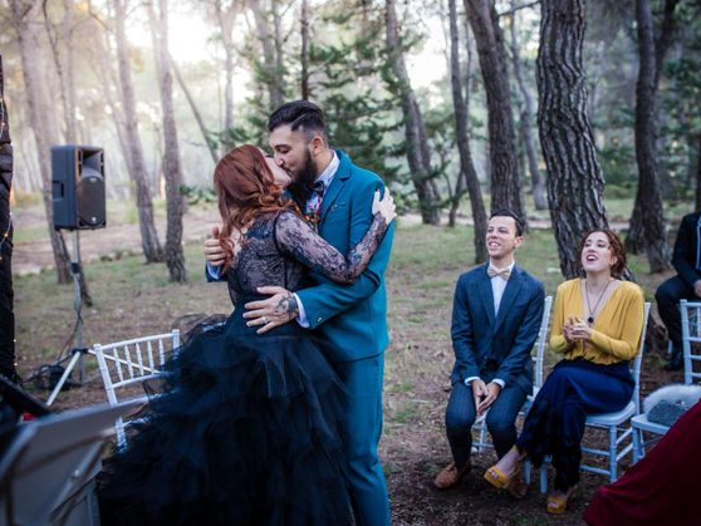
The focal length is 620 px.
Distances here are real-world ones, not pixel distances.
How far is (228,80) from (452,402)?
2296 cm

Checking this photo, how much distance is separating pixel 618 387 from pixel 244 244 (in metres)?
2.37

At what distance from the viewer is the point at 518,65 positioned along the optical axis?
22560mm

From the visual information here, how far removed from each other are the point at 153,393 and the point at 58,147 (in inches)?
229

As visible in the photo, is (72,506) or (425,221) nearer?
(72,506)

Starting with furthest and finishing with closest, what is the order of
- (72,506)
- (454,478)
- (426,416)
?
(426,416) → (454,478) → (72,506)

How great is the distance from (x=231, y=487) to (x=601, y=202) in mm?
4481

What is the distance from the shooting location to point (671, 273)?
32.1 feet

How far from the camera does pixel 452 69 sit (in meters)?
12.8

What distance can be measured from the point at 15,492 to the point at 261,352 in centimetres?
109

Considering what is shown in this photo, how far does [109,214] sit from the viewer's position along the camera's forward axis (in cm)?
2963

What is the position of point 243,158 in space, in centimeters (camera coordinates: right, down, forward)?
(-43, -42, 251)

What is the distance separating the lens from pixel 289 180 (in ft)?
8.91

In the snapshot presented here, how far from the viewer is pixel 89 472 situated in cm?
209

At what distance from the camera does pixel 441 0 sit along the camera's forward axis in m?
15.3

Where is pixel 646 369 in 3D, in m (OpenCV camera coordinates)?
(2.69, 0.97, 5.69)

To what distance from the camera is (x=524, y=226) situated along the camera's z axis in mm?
15361

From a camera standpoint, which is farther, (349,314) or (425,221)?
(425,221)

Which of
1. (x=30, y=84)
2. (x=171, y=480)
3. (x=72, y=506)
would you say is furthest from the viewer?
(x=30, y=84)

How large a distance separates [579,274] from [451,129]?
15.3 meters

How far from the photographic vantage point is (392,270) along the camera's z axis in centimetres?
1204

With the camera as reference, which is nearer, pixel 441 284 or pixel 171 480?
pixel 171 480

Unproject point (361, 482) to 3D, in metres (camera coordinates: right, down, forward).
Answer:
(0.05, 0.95, 2.69)
